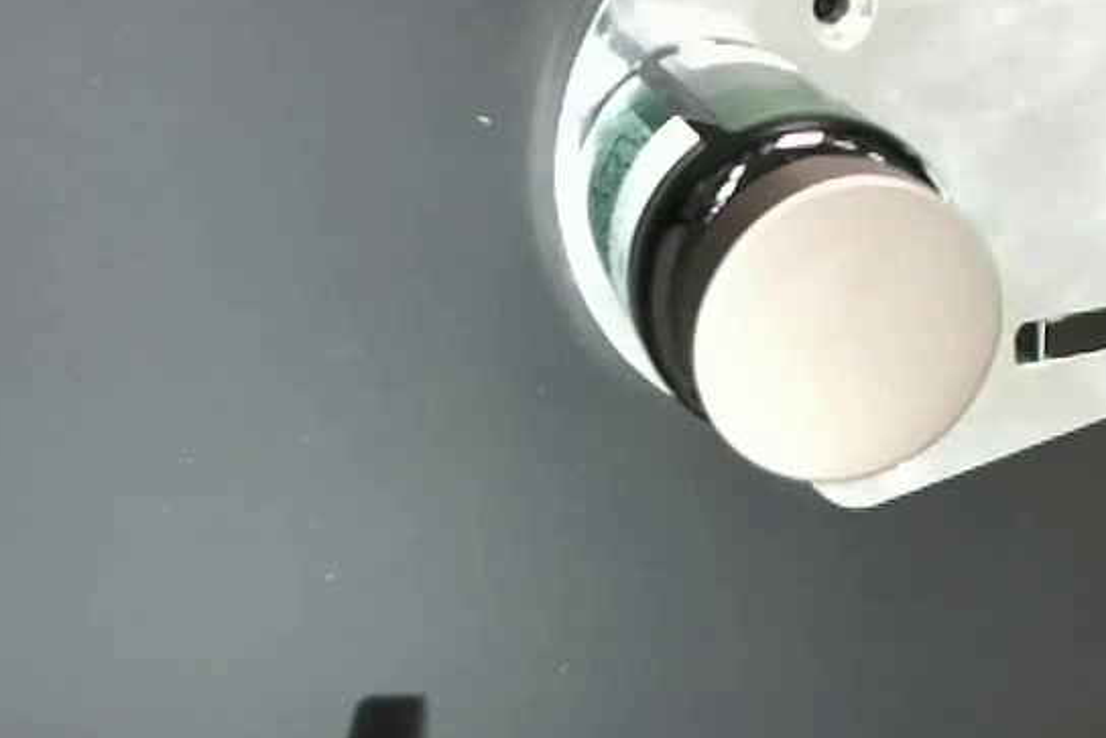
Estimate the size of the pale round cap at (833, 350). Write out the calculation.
Actual size ≈ 5.4 cm
Edges: (770, 469), (923, 185)
Size in pixels = √((923 - 770)² + (469 - 185)²) = 323 px
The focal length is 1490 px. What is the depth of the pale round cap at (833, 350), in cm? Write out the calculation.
Depth = focal length × actual size / size in pixels = 1490 × 5.4 / 323 = 24.9 cm
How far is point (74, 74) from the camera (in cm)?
34.8
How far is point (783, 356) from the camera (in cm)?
25.5
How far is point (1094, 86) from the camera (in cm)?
36.0
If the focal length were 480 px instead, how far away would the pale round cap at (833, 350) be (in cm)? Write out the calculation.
Depth = focal length × actual size / size in pixels = 480 × 5.4 / 323 = 8.0 cm
